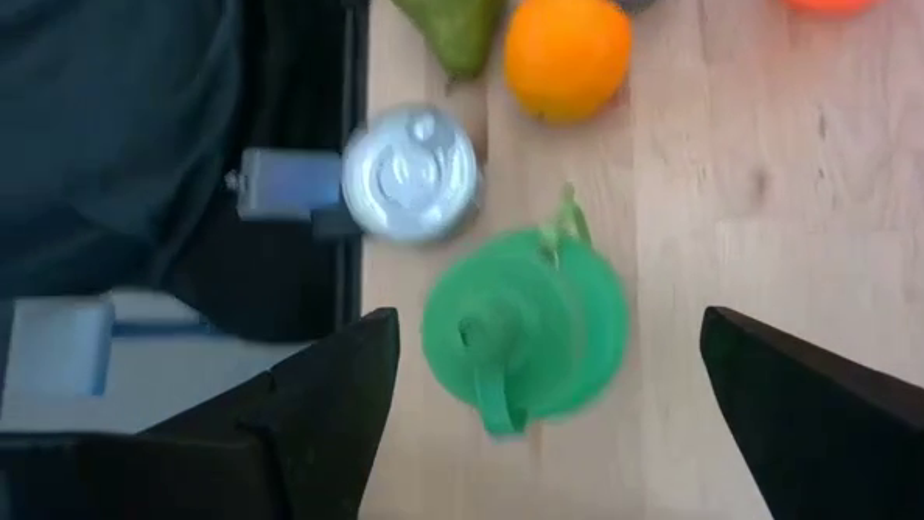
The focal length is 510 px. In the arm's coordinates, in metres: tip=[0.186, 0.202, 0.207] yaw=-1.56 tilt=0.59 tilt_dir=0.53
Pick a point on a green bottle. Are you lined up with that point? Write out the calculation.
Green bottle: at (526, 309)
Going straight down, the gripper lands at: (572, 325)
Error right in the image ~ -0.011 m
Error up in the image ~ 0.004 m
Image right, in the arm's axes = (cos(yaw), sin(yaw)) = (cos(-1.56), sin(-1.56)) = (0.011, -1.000)
Image up, in the arm's axes = (-sin(yaw), cos(yaw)) = (1.000, 0.011)
Move = error right * image right + error up * image up = -0.011 * (0.011, -1.000) + 0.004 * (1.000, 0.011) = (0.004, 0.011) m
Goal = tip + move = (0.186, 0.202) + (0.004, 0.011) = (0.190, 0.213) m
Length of the move = sqrt(0.004**2 + 0.011**2) = 0.012 m
Lined up (within 0.02 m)? 0.012 < 0.02, so yes
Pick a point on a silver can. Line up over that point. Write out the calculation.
Silver can: at (413, 179)
Going straight down, the gripper lands at: (572, 325)
Error right in the image ~ -0.117 m
Error up in the image ~ 0.083 m
Image right, in the arm's axes = (cos(yaw), sin(yaw)) = (cos(-1.56), sin(-1.56)) = (0.011, -1.000)
Image up, in the arm's axes = (-sin(yaw), cos(yaw)) = (1.000, 0.011)
Move = error right * image right + error up * image up = -0.117 * (0.011, -1.000) + 0.083 * (1.000, 0.011) = (0.082, 0.118) m
Goal = tip + move = (0.186, 0.202) + (0.082, 0.118) = (0.268, 0.320) m
Length of the move = sqrt(0.082**2 + 0.118**2) = 0.144 m
Lined up before moving (within 0.02 m)? 0.144 >= 0.02, so no
